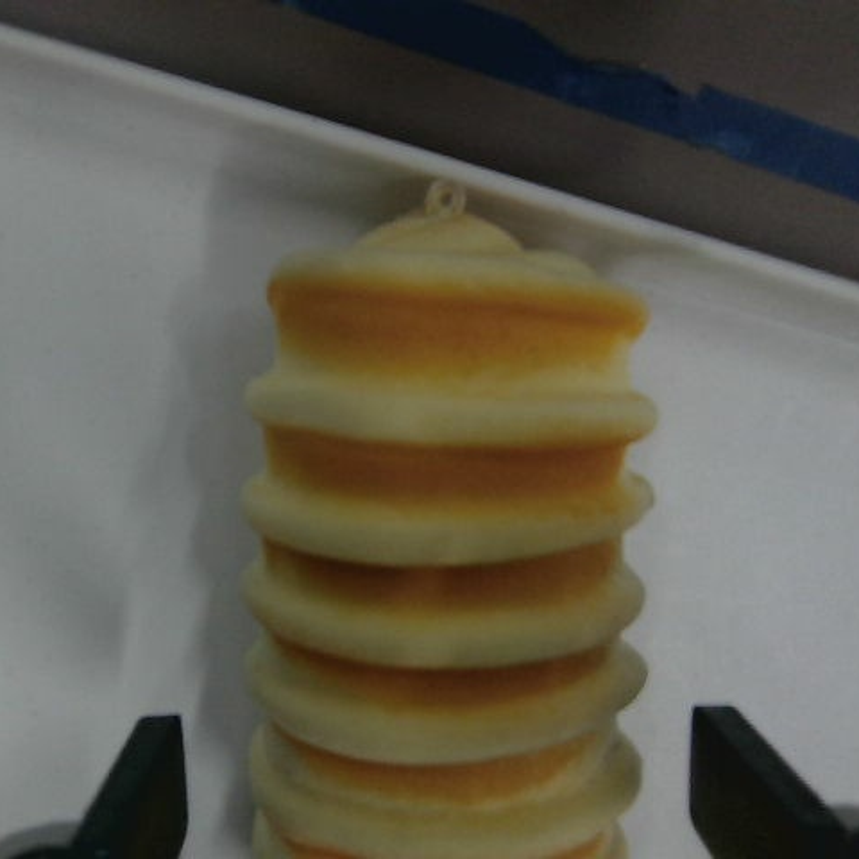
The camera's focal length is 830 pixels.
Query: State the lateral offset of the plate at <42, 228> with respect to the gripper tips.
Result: left by 6.9cm
